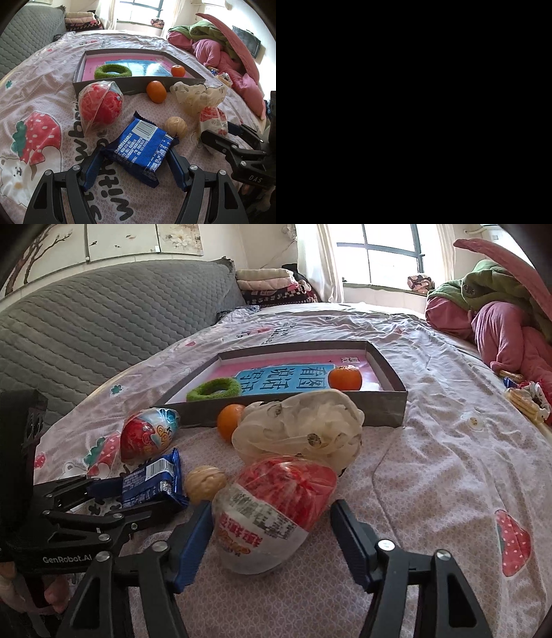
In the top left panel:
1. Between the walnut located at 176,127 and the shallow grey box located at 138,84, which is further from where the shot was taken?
The shallow grey box.
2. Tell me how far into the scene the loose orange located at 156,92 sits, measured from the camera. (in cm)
16cm.
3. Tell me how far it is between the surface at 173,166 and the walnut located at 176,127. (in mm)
52mm.
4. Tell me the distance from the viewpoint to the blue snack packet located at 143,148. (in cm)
10cm.
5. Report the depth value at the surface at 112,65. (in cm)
21cm.
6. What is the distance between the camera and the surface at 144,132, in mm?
108mm.
